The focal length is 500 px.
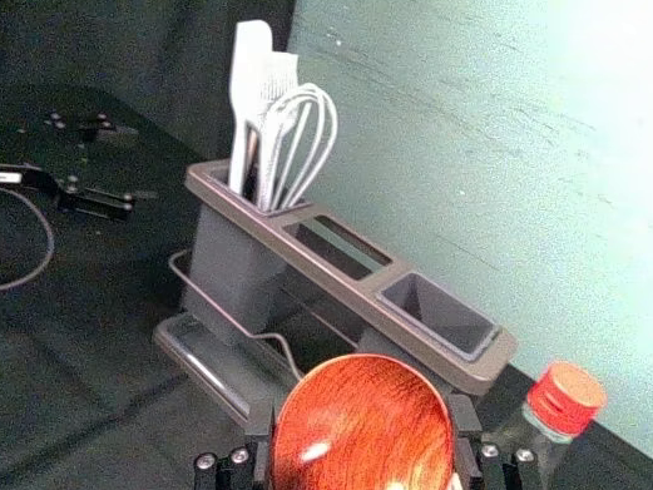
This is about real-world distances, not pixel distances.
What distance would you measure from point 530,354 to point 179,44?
2.728 ft

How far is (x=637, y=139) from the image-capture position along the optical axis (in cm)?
67.6

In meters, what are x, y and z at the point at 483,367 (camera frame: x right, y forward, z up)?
(0.081, 0.255, -0.063)

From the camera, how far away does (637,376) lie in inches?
30.00

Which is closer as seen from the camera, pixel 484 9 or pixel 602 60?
pixel 602 60

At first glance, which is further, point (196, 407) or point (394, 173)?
point (394, 173)

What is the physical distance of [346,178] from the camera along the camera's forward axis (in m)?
0.98

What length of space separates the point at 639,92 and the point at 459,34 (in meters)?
0.27

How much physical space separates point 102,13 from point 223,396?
681 mm

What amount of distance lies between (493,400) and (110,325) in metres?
0.37

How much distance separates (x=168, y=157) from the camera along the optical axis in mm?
704

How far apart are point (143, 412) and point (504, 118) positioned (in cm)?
66.3

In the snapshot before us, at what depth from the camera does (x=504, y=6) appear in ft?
2.38

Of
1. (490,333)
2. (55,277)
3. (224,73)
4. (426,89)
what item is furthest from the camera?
(224,73)

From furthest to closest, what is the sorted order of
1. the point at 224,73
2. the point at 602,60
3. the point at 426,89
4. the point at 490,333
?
1. the point at 224,73
2. the point at 426,89
3. the point at 602,60
4. the point at 490,333

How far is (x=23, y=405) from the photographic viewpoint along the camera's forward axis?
344 millimetres

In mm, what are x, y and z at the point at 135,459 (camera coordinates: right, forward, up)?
(-130, 337, -146)

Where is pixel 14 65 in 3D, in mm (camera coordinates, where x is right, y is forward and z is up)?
(-483, 750, 278)

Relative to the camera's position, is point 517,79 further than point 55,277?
Yes

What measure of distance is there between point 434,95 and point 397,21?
0.14 metres

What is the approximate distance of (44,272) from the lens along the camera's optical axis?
444mm

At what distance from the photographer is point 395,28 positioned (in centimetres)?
83.3

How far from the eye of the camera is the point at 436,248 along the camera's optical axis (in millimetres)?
903
